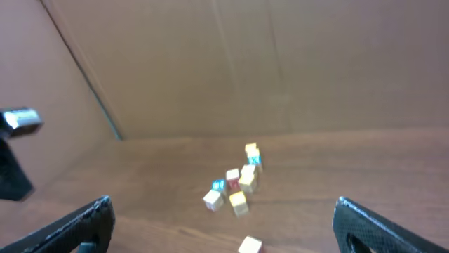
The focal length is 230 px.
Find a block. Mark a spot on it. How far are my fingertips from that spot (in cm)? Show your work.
Where the fingertips would meet: pixel (222, 209), depth ≈ 9.5 cm
Block: pixel (237, 199), depth ≈ 48.2 cm
Forward = object depth − fingertip depth = 48.2 − 9.5 = 38.7 cm
Right of the fingertips ≈ 3.2 cm
Down from the fingertips ≈ 12.2 cm
Straight-line distance = √(forward² + right² + down²) = √(38.7² + 3.2² + 12.2²) = 40.7 cm
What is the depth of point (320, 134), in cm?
64.7
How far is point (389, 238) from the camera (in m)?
0.064
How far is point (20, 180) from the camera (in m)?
0.308
